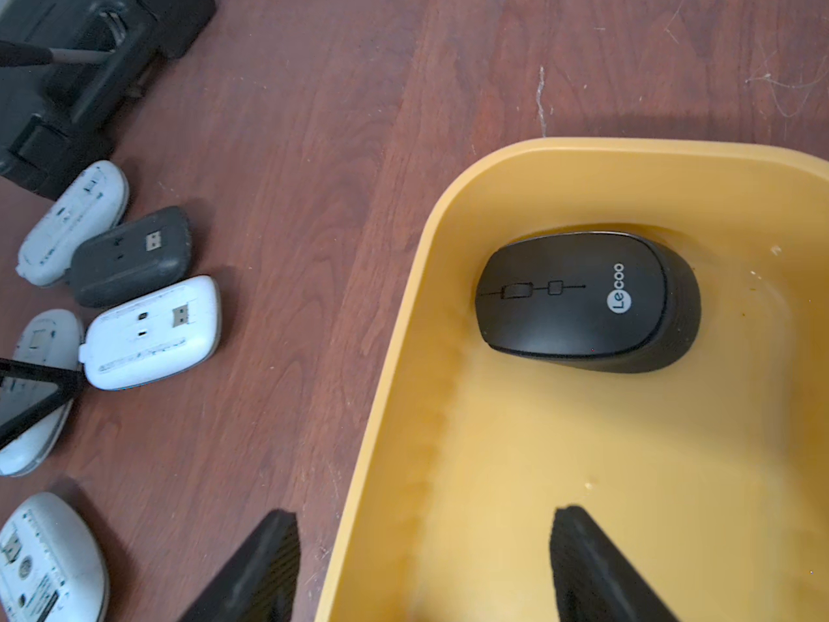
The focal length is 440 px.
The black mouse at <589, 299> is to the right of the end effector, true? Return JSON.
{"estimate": true}
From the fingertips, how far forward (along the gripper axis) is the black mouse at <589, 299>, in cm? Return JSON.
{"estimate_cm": 10.3}
